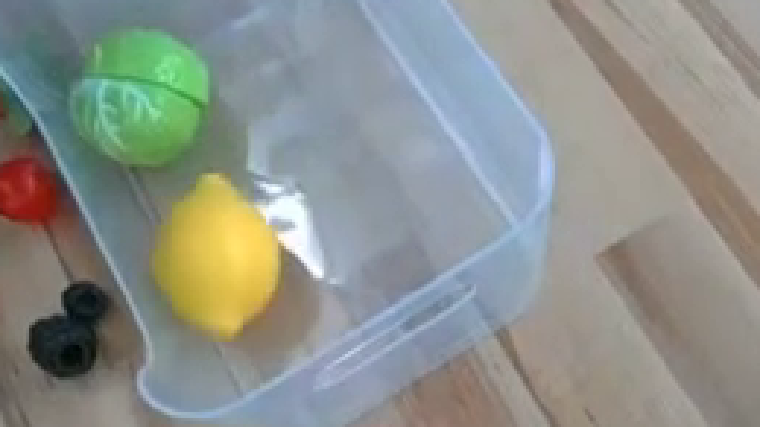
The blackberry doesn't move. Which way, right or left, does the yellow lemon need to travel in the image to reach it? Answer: left
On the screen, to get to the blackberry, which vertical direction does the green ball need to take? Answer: down
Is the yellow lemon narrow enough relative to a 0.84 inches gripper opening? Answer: no
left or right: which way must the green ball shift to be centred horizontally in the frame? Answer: right
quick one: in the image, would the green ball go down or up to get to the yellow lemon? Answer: down
